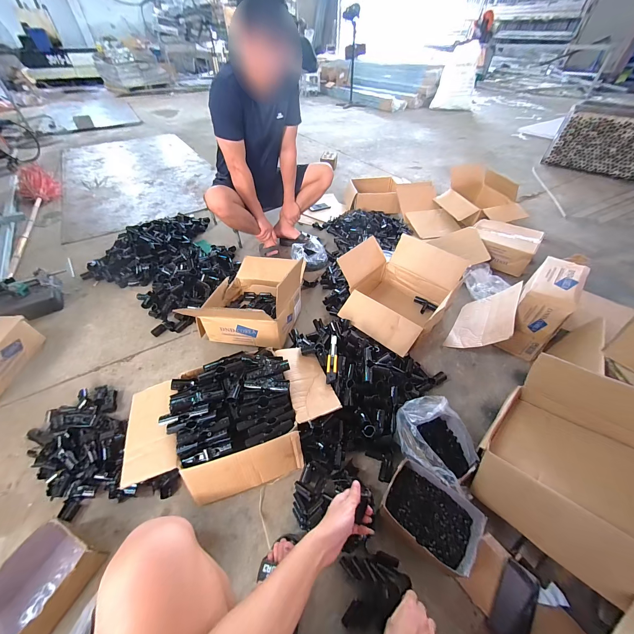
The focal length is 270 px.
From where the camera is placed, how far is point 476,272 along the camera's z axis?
4.597 feet

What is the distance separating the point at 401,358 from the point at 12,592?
116.3cm

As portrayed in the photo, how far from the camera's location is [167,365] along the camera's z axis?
1.038 meters

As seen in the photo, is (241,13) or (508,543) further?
(241,13)

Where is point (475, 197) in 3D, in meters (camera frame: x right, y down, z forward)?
(1.241, -0.938, 2.092)

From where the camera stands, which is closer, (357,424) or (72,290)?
(357,424)

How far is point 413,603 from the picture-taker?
48.5 centimetres

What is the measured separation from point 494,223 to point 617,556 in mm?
1604

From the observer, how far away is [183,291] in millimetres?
1193

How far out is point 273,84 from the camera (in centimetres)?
110.8

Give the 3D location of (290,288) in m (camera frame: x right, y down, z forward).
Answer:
(-0.102, -0.108, 1.007)

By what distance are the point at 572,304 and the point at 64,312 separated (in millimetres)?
2051

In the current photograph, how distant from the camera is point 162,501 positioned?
721mm

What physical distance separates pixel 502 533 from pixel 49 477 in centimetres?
120.4

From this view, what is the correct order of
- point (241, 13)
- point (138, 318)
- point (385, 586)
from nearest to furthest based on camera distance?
1. point (385, 586)
2. point (241, 13)
3. point (138, 318)

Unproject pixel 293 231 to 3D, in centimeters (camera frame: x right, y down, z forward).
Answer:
(-14.0, -51.6, 161.5)

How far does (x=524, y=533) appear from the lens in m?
0.635

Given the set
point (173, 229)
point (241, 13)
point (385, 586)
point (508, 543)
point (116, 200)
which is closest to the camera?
point (385, 586)

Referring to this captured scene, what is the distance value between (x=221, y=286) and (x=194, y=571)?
97.9 centimetres

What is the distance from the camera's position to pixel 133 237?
1.489 meters

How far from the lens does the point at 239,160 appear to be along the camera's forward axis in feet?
4.008

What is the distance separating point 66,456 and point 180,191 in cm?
210.1

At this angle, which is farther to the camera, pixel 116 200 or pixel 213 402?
pixel 116 200
